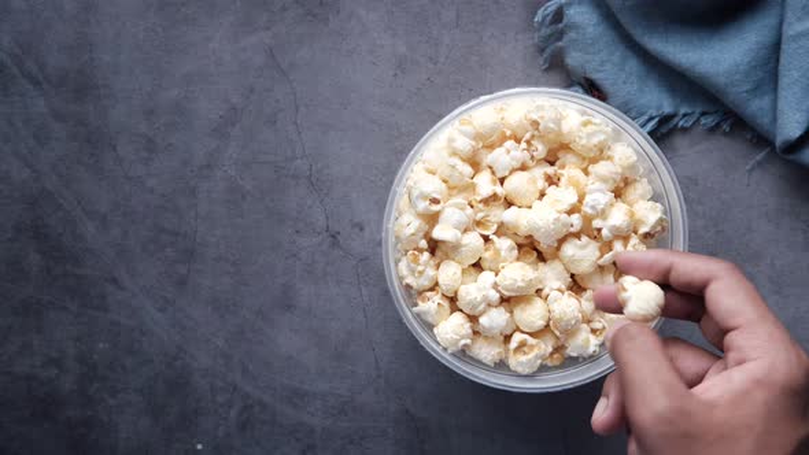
Please report the distance between the lens and the bowl of popcorn located at (525, 233). In inches, please. Digits only.

20.7

Please report the distance between the lens and the clear plastic bowl located at (566, 367). In inches, please. Digits only.

21.4

Work out how far point (235, 159) is from the camera's viewpoint. In inches, please. Digits only.

23.6

From the camera, how far is point (184, 324) (inches)? Digits only.

23.8

Determine the distance from the bowl of popcorn located at (525, 233) to the clear plastic bowl located at (566, 367). In inches, please. Digits only.

3.0

How far into the scene is point (432, 291), counting from the camera (inches)? Digits only.

21.2

